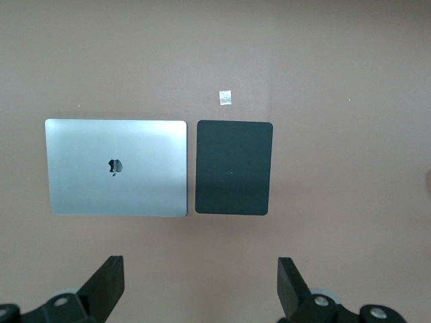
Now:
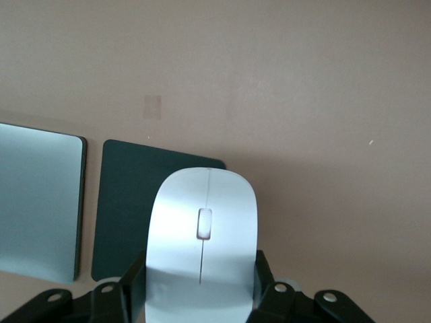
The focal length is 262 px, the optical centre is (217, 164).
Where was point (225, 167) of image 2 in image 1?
[273, 126]
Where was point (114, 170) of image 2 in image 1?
[206, 139]
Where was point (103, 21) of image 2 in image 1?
[191, 51]
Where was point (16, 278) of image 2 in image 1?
[144, 222]
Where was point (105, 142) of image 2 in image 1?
[198, 122]
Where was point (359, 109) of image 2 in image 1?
[340, 82]
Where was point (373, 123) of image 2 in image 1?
[348, 89]
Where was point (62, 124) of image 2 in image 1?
[170, 115]
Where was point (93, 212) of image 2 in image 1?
[193, 168]
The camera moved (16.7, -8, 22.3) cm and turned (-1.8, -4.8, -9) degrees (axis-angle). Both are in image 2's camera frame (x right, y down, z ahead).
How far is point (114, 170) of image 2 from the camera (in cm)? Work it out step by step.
Match in image 1: (206, 139)
Lens distortion: small
Without the rotation = (206, 139) rotated by (1.8, 4.8, 9) degrees = (233, 131)
Parallax in x = 233 - 114 = 119 px
Pixels from centre = 233 - 217 = 16 px
Depth = (focal length · move right - pixels from centre · move ahead) / parallax = (262 · 16.7 - 16 · 22.3) / 119 = (4375.4 - 356.8) / 119 = 4018.6 / 119 = 33.8 cm
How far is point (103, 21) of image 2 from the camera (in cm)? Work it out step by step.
Match in image 1: (191, 51)
Lens distortion: small
Without the rotation = (191, 51) rotated by (1.8, 4.8, 9) degrees = (232, 40)
Parallax in x = 232 - 103 = 129 px
Pixels from centre = 232 - 217 = 15 px
Depth = (focal length · move right - pixels from centre · move ahead) / parallax = (262 · 16.7 - 15 · 22.3) / 129 = (4375.4 - 334.5) / 129 = 4040.9 / 129 = 31.3 cm
